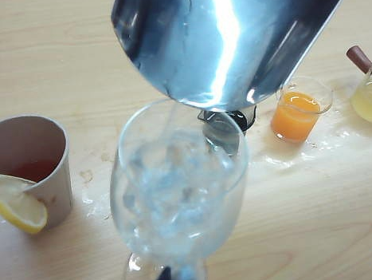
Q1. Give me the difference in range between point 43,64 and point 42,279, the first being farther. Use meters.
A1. 0.157 meters

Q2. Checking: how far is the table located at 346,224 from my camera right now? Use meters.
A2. 0.377 meters

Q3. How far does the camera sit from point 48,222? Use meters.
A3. 0.339 meters

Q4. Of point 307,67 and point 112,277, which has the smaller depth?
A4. point 112,277

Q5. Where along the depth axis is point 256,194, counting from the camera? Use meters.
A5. 0.392 meters

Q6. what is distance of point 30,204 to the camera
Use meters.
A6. 0.277 meters

